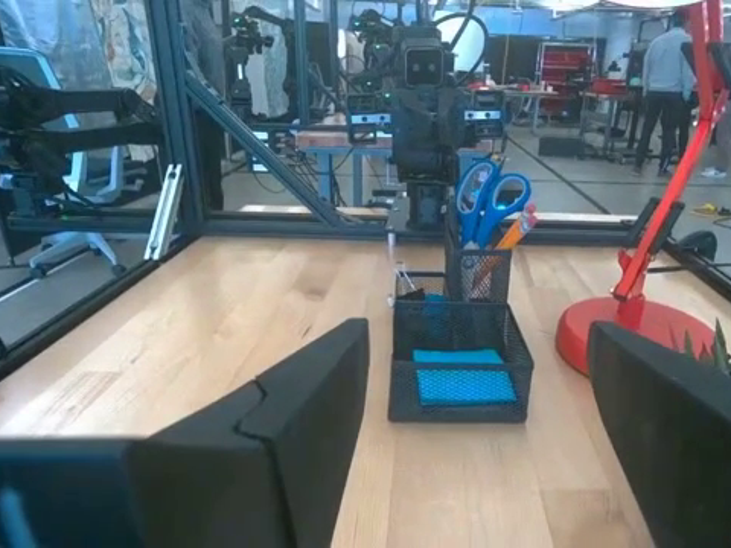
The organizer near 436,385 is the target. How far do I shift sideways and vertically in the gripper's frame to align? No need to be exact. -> 1 cm left and 16 cm down
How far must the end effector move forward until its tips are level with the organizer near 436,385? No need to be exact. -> 23 cm
